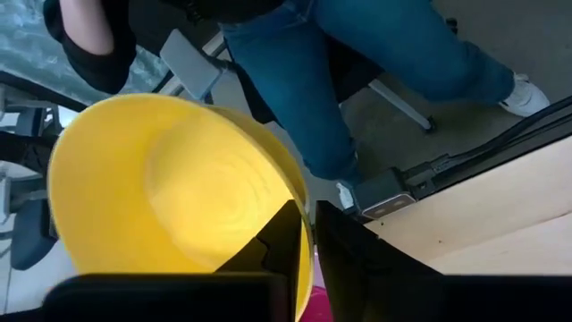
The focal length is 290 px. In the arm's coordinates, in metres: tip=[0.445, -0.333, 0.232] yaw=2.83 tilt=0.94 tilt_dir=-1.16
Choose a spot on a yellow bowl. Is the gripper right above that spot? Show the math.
Yellow bowl: at (173, 174)
Where the gripper would land: (456, 235)
Offset right in the picture: about -0.077 m
Offset up in the picture: about 0.026 m
Picture right, in the arm's axes = (cos(yaw), sin(yaw)) = (cos(2.83), sin(2.83)) = (-0.952, 0.307)
Picture up, in the arm's axes = (-sin(yaw), cos(yaw)) = (-0.307, -0.952)
Move = offset right * picture right + offset up * picture up = -0.077 * (-0.952, 0.307) + 0.026 * (-0.307, -0.952) = (0.065, -0.048) m
Target = tip + move = (0.445, -0.333) + (0.065, -0.048) = (0.510, -0.381) m
Length of the move = sqrt(0.065^2 + (-0.048)^2) = 0.081 m
Lined up (within 0.02 m)? 0.081 >= 0.02, so no
